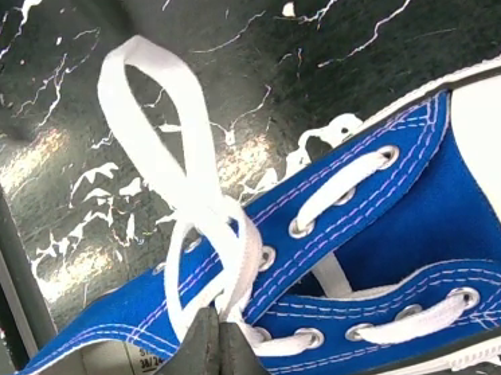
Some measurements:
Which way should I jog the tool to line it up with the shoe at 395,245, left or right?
Right
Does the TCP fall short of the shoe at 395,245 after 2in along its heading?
No
